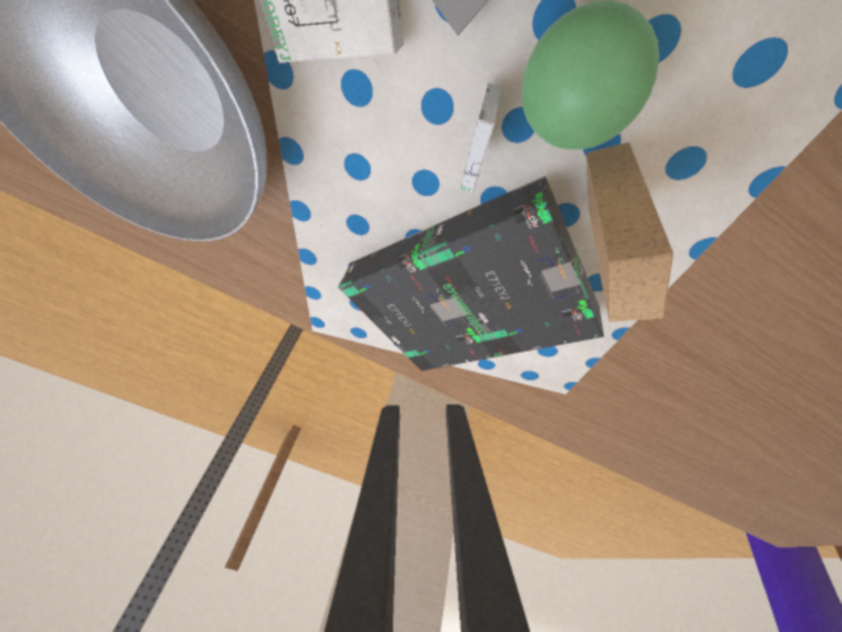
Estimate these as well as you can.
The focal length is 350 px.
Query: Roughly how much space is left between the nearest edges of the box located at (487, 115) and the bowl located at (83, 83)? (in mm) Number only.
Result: 119
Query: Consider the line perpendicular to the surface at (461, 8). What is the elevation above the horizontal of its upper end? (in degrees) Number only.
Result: 90
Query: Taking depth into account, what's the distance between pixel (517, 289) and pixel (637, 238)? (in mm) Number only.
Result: 112
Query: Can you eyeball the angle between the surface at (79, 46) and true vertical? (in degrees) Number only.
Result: 68
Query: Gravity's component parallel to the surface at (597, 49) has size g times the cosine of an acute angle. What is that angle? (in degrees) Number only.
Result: 53
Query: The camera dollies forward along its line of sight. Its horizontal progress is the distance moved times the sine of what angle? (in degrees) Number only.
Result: 50
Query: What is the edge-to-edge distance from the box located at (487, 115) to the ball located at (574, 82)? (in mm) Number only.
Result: 12
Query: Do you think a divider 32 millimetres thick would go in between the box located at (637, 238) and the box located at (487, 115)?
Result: yes
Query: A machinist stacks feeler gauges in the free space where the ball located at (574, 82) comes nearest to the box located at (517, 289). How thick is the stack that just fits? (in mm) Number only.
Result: 31
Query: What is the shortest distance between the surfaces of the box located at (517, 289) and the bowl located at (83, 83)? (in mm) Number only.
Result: 84
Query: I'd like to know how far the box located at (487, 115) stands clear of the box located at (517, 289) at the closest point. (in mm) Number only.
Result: 34
